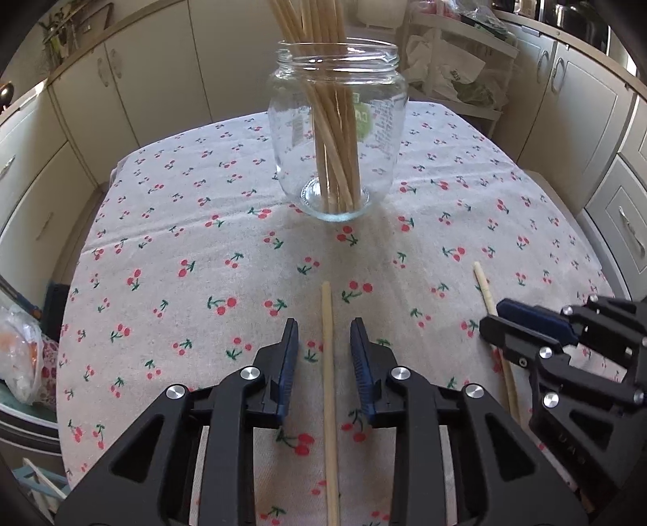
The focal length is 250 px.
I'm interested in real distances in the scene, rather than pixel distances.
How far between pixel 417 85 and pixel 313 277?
79.1cm

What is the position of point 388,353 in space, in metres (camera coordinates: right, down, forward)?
(0.027, 0.036, 0.093)

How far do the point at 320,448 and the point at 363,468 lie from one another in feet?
0.077

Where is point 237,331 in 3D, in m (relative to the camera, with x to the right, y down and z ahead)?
(-0.046, 0.038, 0.129)

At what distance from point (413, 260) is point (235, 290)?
11.5 centimetres

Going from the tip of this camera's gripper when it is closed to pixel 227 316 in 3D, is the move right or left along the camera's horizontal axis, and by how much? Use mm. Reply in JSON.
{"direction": "left", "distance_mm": 54}

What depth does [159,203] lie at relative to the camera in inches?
7.61

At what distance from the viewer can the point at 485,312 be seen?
132mm

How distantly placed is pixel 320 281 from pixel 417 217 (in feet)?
0.298

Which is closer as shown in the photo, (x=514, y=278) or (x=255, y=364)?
(x=255, y=364)

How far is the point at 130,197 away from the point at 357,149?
9.23 inches

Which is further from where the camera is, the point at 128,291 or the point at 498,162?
the point at 498,162

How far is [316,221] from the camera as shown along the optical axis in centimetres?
17.6

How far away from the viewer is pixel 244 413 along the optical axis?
0.202 ft

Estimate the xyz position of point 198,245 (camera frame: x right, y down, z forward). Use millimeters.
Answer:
(-89, -13, 164)

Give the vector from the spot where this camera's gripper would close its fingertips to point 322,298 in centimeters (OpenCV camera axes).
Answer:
(0.0, -1.5, 1.1)

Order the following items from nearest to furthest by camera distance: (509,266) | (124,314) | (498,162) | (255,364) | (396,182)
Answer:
(255,364)
(124,314)
(509,266)
(396,182)
(498,162)

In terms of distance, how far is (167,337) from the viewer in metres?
0.124

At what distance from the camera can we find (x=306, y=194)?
167 millimetres

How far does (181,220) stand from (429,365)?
205 millimetres

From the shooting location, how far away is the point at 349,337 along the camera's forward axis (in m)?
0.128

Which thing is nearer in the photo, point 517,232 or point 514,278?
point 514,278

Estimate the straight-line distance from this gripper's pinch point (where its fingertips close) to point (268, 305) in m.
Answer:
0.033

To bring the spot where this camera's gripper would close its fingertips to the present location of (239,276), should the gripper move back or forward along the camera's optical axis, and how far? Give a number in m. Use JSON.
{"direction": "forward", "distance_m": 0.020}

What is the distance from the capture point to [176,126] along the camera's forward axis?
0.773m

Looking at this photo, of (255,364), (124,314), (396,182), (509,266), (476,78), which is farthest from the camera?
(476,78)

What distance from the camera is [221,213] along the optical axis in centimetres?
18.3
